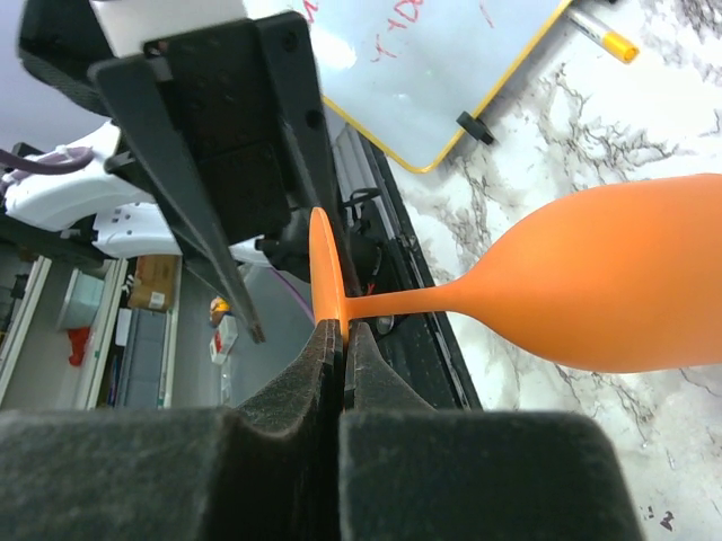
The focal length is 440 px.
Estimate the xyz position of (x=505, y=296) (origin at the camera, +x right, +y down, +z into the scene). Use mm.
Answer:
(55, 9, 172)

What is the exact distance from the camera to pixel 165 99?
7.22 inches

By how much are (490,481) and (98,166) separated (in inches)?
15.75

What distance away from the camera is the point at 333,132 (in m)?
0.748

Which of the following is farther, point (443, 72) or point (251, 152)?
point (443, 72)

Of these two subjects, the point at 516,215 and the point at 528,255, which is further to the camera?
the point at 516,215

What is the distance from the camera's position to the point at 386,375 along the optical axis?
0.309 ft

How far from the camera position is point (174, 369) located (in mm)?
2225

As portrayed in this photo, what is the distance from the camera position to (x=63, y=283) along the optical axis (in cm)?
233.2

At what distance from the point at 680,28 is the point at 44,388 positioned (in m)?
2.512

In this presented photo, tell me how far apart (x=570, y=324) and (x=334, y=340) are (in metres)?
0.096

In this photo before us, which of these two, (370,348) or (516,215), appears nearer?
(370,348)

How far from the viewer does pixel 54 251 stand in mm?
475

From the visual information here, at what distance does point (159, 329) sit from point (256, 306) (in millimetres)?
1697

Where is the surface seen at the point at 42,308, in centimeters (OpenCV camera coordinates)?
(-164.0, 17.6, 222.4)

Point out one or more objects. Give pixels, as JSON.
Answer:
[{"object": "orange wine glass", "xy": [609, 282]}]

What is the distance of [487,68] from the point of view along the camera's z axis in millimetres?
420

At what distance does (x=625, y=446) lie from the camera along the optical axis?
278 millimetres
